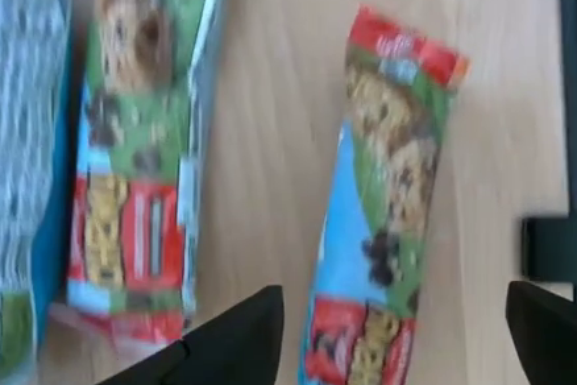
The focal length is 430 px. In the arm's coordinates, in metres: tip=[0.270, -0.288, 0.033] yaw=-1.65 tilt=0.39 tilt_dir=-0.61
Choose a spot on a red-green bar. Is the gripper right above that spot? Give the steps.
Red-green bar: pixel (377, 218)
Spot straight below the gripper: (380, 288)
Offset right in the picture ≈ -0.002 m
Offset up in the picture ≈ 0.020 m
Picture right, in the arm's axes = (cos(yaw), sin(yaw)) = (cos(-1.65), sin(-1.65)) = (-0.079, -0.997)
Picture up, in the arm's axes = (-sin(yaw), cos(yaw)) = (0.997, -0.079)
Move = offset right × picture right + offset up × picture up = -0.002 × (-0.079, -0.997) + 0.020 × (0.997, -0.079) = (0.020, 0.000) m
New position = tip + move = (0.270, -0.288) + (0.020, 0.000) = (0.290, -0.288) m
Length of the move = √(0.020² + 0.000²) = 0.02000 m
Lined up (within 0.02 m)? 0.02000 ≥ 0.02, so no
